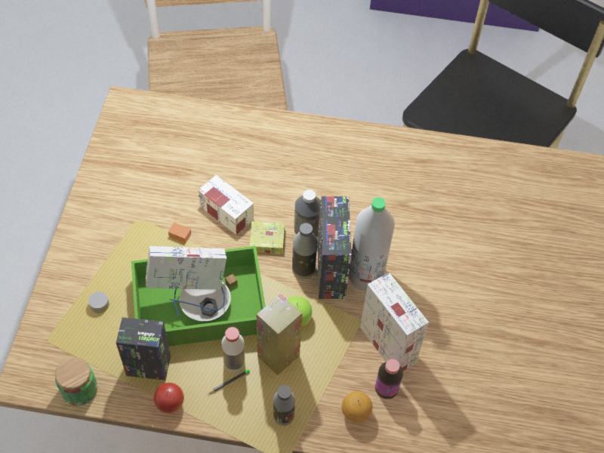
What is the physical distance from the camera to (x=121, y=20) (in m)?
3.716

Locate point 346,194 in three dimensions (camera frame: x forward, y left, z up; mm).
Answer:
(2350, -118, 85)

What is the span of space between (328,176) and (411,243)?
29.5 cm

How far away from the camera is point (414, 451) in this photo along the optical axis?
1.963 m

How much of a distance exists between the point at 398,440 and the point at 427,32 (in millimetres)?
2197

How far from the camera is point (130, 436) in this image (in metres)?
2.715

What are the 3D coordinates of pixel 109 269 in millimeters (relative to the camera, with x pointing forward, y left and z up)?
(2199, 476, -107)

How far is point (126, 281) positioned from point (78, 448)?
0.776 meters

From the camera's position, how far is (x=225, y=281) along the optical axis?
218.3cm

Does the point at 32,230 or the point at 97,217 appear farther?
the point at 32,230

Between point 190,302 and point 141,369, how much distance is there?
0.718ft

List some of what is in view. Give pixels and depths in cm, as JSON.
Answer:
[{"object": "box", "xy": [143, 348], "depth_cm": 191.1}]

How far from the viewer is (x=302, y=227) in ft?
6.781

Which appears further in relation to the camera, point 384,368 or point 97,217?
point 97,217

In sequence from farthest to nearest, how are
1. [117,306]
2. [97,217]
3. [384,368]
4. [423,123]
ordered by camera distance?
1. [423,123]
2. [97,217]
3. [117,306]
4. [384,368]

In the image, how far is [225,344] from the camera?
6.451 ft

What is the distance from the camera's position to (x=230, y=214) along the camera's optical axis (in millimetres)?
2215

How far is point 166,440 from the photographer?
8.892 feet
